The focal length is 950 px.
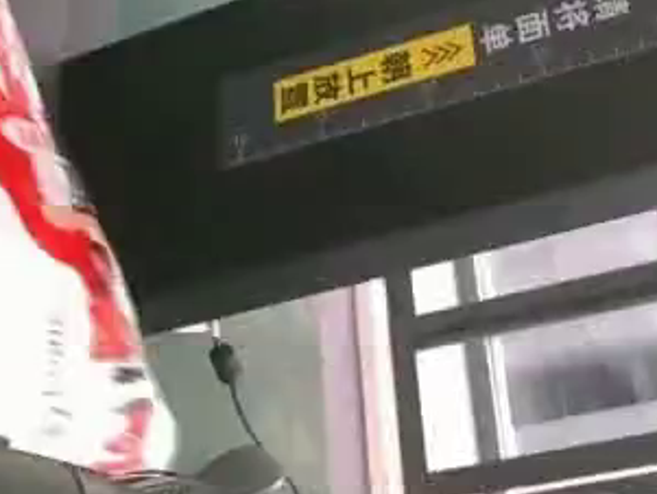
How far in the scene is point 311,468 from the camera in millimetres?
687

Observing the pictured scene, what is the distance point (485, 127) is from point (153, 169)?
0.148 metres

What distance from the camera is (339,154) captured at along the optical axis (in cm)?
38.4

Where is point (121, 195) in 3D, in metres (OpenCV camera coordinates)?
(-0.090, -0.022, 0.421)

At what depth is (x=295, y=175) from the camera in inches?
15.28

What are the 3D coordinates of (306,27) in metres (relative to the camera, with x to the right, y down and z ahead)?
(-0.009, -0.096, 0.417)

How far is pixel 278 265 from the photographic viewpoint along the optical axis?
14.84 inches

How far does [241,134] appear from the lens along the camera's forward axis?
1.339ft

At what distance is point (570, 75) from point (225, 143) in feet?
0.483

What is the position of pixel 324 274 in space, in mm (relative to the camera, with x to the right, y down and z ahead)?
(-1, 11, 379)

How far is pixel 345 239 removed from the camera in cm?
36.8

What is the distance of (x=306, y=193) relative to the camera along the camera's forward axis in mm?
383

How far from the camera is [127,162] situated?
42.6 centimetres

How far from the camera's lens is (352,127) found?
15.22 inches
